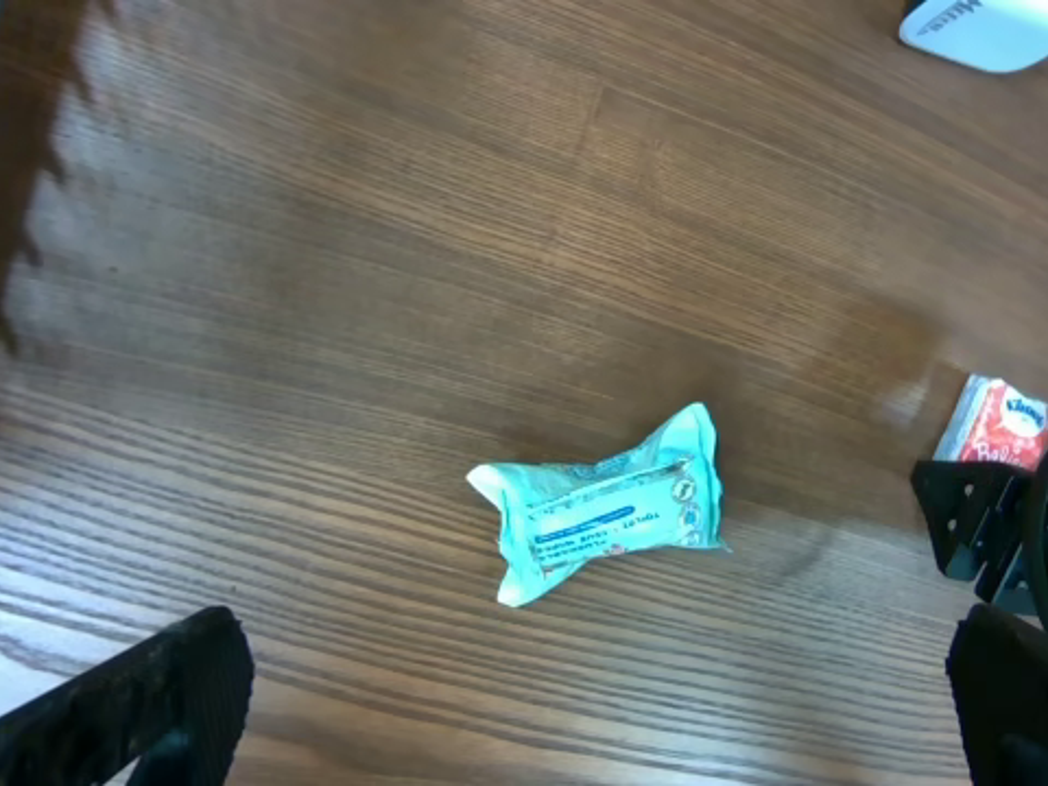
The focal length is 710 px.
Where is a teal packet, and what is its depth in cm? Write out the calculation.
Position in the image: (629, 503)
Opposite edges: (500, 535), (714, 474)
Size in the image = √((714 - 500)² + (535 - 474)²) = 223 px
Real size ≈ 10.8 cm
Distance = focal length · real size / size in the image = 710 · 10.8 / 223 = 34.4 cm
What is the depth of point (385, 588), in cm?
35.5
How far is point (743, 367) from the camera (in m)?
0.39
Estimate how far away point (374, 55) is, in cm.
32.6
